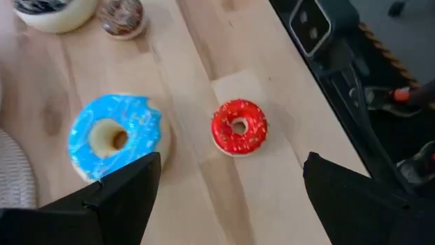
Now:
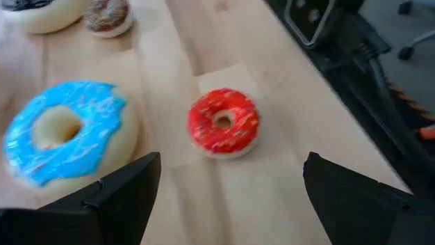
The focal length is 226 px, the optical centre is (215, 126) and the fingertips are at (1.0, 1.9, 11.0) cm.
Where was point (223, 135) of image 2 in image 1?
[241, 141]
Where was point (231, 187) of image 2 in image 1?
[245, 178]
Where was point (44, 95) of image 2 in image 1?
[89, 108]
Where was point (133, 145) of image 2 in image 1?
[168, 148]
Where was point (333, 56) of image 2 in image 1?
[325, 64]
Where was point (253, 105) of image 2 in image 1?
[263, 114]
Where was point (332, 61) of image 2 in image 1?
[324, 68]
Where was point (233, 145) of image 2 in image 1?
[249, 149]
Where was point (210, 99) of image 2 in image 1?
[229, 109]
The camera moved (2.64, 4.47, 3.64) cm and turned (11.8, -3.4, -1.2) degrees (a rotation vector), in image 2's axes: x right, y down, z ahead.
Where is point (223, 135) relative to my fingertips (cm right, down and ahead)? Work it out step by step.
In image 1: (241, 141)
Lens distortion: small
Corrected for the turn = (241, 141) rotated by (-11.8, 3.4, 1.2) degrees = (255, 190)
Disparity in y = 190 - 135 = 55 px
Pixels from centre = 190 - 126 = 64 px
Depth = (focal length * move down - pixels from centre * move ahead) / disparity = (226 * 4.47 - 64 * 3.64) / 55 = (1010.22 - 232.96) / 55 = 777.26 / 55 = 14.1 cm
Right of the camera = (x - centre x) * depth / focal length = (223 - 215) * 14.1 / 226 = 0.5 cm
Down from the camera = (y - centre y) * depth / focal length = (135 - 126) * 14.1 / 226 = 0.6 cm
From the fingertips = (right, down, depth) - fingertips = (0.5, 0.6, 14.1) - (1.0, 1.9, 11.0) = (-0.5, -1.3, 3.1) cm
If I closed now, would that point be between the fingertips? no
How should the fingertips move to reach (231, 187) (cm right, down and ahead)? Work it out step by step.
In image 1: (245, 178)
Lens distortion: small
Corrected for the turn = (245, 178) rotated by (-11.8, 3.4, 1.2) degrees = (260, 232)
Disparity in y = 232 - 187 = 45 px
Pixels from centre = 232 - 126 = 106 px
Depth = (focal length * move down - pixels from centre * move ahead) / disparity = (226 * 4.47 - 106 * 3.64) / 45 = (1010.22 - 385.84) / 45 = 624.38 / 45 = 13.9 cm
Right of the camera = (x - centre x) * depth / focal length = (231 - 215) * 13.9 / 226 = 1.0 cm
Down from the camera = (y - centre y) * depth / focal length = (187 - 126) * 13.9 / 226 = 3.8 cm
From the fingertips = (right, down, depth) - fingertips = (1.0, 3.8, 13.9) - (1.0, 1.9, 11.0) = (0.0, 1.9, 2.9) cm
If I closed now, would that point be between the fingertips? no
